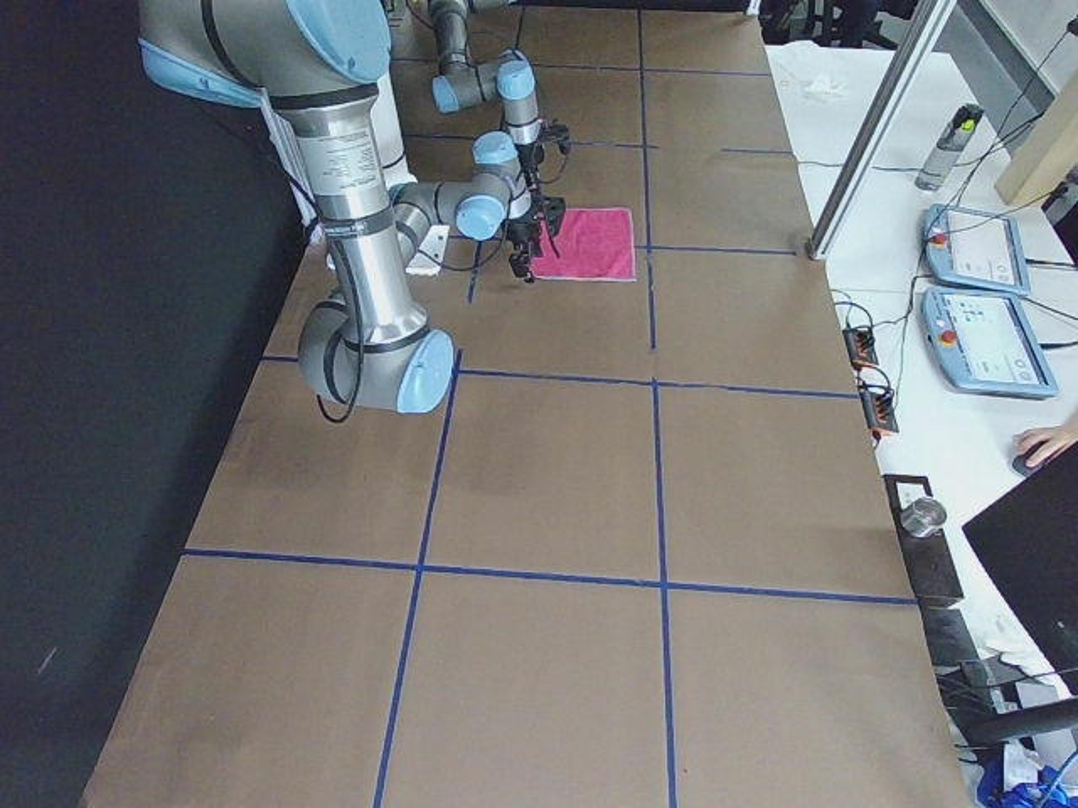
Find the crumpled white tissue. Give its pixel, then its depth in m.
(824, 85), 2.039 m
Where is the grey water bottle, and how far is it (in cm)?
(959, 130), 161.6 cm
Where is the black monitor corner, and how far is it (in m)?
(1028, 539), 0.879 m
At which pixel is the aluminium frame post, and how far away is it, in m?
(930, 26), 1.013 m
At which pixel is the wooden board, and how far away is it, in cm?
(1046, 152), 159.5 cm
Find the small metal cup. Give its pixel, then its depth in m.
(922, 517), 1.078 m
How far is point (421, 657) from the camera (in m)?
0.941
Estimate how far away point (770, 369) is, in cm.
126.0
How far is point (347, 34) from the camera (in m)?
0.598
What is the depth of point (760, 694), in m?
0.912
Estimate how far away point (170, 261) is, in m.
1.076
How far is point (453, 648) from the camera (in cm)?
95.0
